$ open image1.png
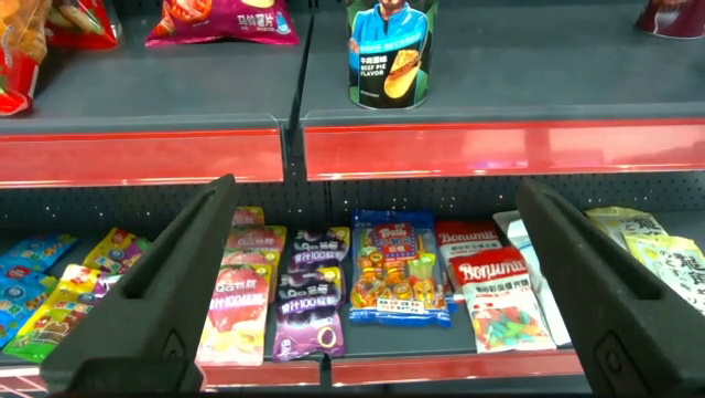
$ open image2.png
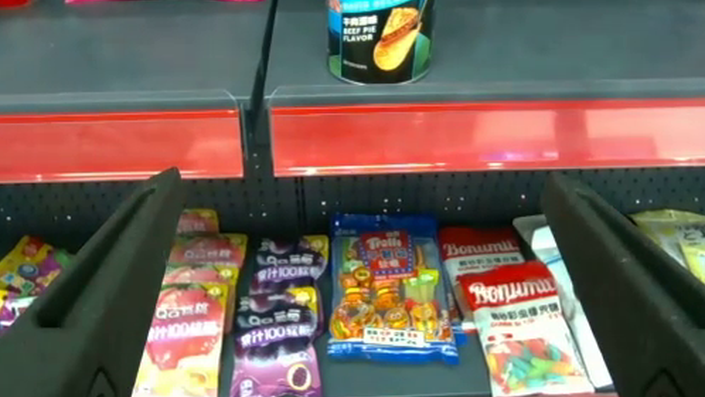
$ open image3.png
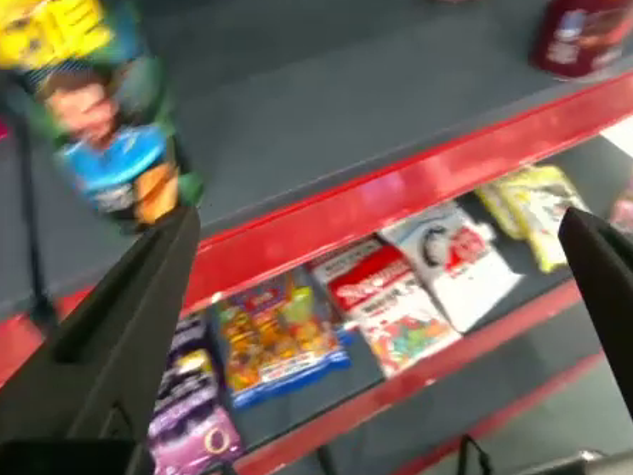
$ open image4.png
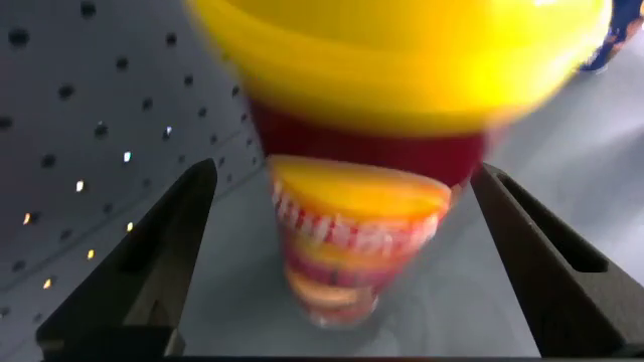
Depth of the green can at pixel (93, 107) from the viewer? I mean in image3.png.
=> Maybe 20.6 centimeters.
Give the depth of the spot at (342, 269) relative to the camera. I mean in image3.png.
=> It's roughly 69.3 centimeters from the lens.
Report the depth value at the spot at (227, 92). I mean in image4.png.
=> About 22.0 centimeters.
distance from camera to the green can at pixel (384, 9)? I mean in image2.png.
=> Roughly 24.6 centimeters from the viewpoint.
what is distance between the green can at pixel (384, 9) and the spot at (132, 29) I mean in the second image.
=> I'd say 21.0 centimeters.
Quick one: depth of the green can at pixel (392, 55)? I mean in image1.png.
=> About 24.6 centimeters.
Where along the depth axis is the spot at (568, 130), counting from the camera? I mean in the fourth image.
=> The camera is 30.3 centimeters from the spot at (568, 130).
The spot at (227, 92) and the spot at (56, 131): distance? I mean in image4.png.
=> They're about 9.7 centimeters apart.
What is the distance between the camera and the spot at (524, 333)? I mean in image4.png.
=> Roughly 20.8 centimeters from the viewpoint.
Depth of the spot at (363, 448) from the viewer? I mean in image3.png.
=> About 87.7 centimeters from the camera.
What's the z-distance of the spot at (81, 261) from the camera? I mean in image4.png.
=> It's 22.2 centimeters away.
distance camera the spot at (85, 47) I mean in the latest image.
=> That's 15.1 centimeters.
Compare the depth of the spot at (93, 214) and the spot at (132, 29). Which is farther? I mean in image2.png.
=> The spot at (93, 214) is further away.
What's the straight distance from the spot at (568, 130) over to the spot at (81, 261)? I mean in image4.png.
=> approx 41.2 centimeters
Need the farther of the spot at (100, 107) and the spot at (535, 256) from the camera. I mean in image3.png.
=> It would be the spot at (535, 256).
